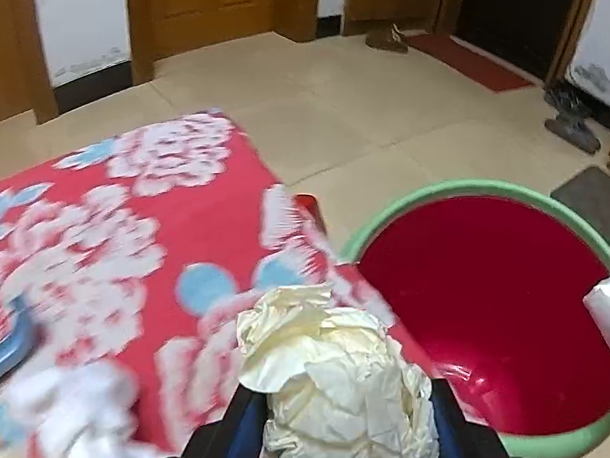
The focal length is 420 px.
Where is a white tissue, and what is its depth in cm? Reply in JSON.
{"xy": [349, 434], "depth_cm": 9.4}
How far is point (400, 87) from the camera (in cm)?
170.1
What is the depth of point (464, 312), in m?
0.462
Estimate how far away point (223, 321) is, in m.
0.218
